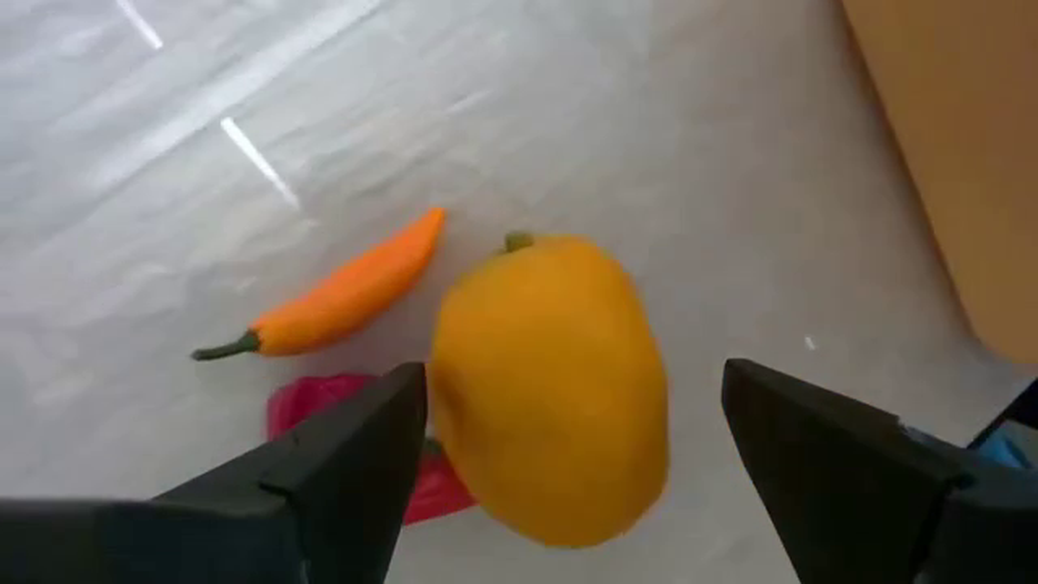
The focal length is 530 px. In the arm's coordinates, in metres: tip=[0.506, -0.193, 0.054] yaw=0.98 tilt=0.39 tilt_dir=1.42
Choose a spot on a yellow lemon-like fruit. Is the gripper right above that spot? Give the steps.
Yellow lemon-like fruit: pixel (552, 390)
Where the gripper would land: (571, 389)
Gap right in the image ~ -0.010 m
Gap up in the image ~ 0.006 m
Image right, in the arm's axes = (cos(yaw), sin(yaw)) = (cos(0.98), sin(0.98)) = (0.557, 0.830)
Image up, in the arm's axes = (-sin(yaw), cos(yaw)) = (-0.830, 0.557)
Move = gap right * image right + gap up * image up = -0.010 * (0.557, 0.830) + 0.006 * (-0.830, 0.557) = (-0.011, -0.005) m
New position = tip + move = (0.506, -0.193) + (-0.011, -0.005) = (0.495, -0.198) m
Distance to move = sqrt((-0.011)**2 + (-0.005)**2) = 0.012 m
Lined up (within 0.02 m)? 0.012 < 0.02, so yes
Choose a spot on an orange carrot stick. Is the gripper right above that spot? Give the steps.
Orange carrot stick: pixel (331, 300)
Where the gripper would land: (571, 389)
Gap right in the image ~ -0.046 m
Gap up in the image ~ 0.016 m
Image right, in the arm's axes = (cos(yaw), sin(yaw)) = (cos(0.98), sin(0.98)) = (0.557, 0.830)
Image up, in the arm's axes = (-sin(yaw), cos(yaw)) = (-0.830, 0.557)
Move = gap right * image right + gap up * image up = -0.046 * (0.557, 0.830) + 0.016 * (-0.830, 0.557) = (-0.039, -0.029) m
New position = tip + move = (0.506, -0.193) + (-0.039, -0.029) = (0.467, -0.222) m
Distance to move = sqrt((-0.039)**2 + (-0.029)**2) = 0.049 m
Lined up (within 0.02 m)? 0.049 >= 0.02, so no
